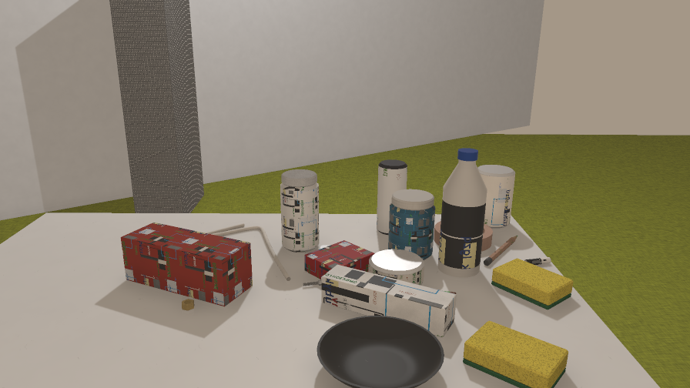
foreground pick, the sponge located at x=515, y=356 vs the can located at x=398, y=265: The sponge.
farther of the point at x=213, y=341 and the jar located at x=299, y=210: The jar located at x=299, y=210.
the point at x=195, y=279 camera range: 766 millimetres.
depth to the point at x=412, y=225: 874 millimetres.
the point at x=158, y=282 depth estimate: 802 millimetres.
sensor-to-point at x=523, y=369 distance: 589 millimetres.
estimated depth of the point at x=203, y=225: 1050 millimetres.
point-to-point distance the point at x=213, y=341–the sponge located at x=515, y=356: 363 millimetres.
